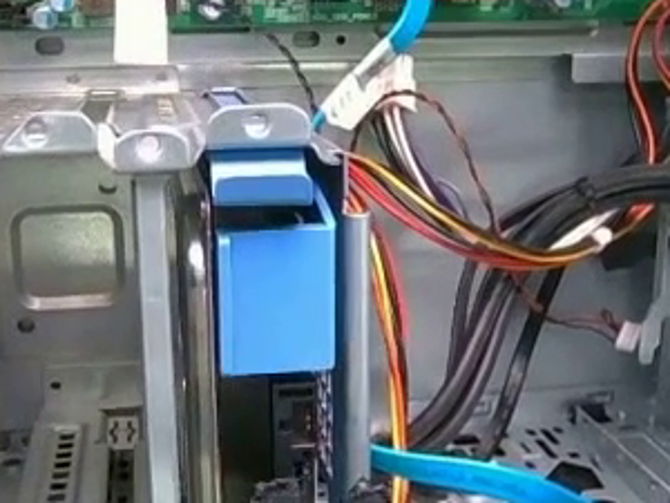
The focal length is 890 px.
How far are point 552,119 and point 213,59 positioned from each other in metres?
0.128

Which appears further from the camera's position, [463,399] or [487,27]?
[487,27]

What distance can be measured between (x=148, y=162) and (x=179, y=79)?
0.496ft

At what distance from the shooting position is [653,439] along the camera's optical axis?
34.7cm

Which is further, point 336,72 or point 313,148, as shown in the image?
point 336,72

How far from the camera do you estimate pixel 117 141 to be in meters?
0.144

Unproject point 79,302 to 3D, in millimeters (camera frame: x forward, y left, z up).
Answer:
(313, 92, -18)

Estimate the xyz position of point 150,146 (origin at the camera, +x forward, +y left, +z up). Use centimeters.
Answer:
(14.6, 3.1, 1.8)

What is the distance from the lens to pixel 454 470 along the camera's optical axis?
22.8 cm

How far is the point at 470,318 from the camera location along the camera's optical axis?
0.283 meters

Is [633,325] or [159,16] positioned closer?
[159,16]

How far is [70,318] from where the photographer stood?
0.313 m

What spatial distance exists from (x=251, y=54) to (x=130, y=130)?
0.508 ft

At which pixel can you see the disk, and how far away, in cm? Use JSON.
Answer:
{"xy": [280, 273], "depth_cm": 15.8}

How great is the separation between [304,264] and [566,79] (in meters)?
0.202

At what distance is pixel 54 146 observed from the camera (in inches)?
5.61

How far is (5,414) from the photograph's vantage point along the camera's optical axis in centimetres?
31.4

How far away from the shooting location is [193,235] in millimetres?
161
